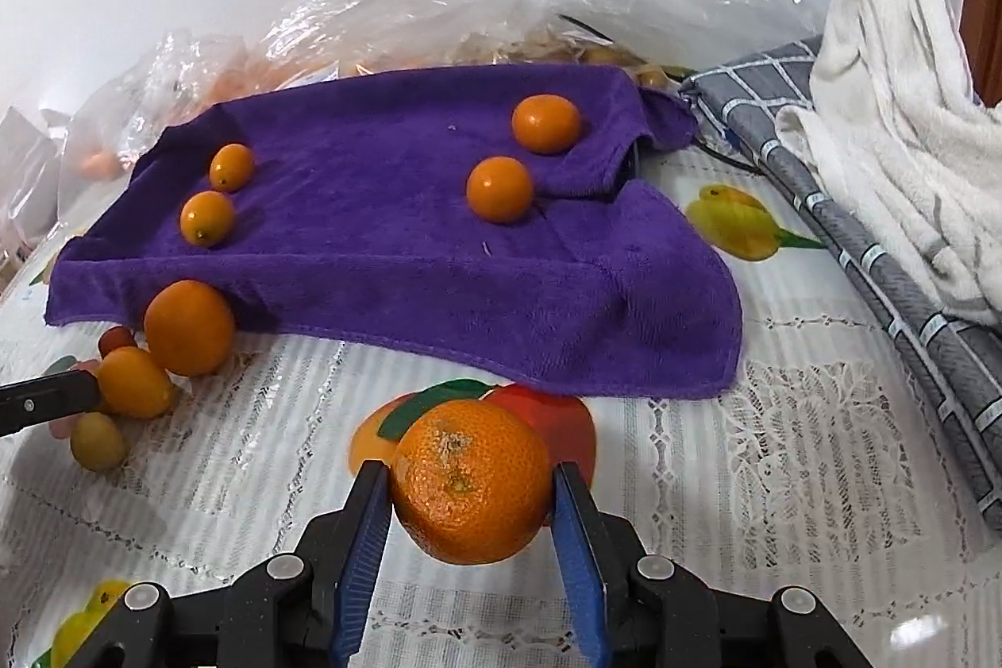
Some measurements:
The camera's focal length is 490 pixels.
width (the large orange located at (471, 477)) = 36 mm
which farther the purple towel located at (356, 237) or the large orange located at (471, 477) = The purple towel
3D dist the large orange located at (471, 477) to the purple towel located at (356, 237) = 167 mm
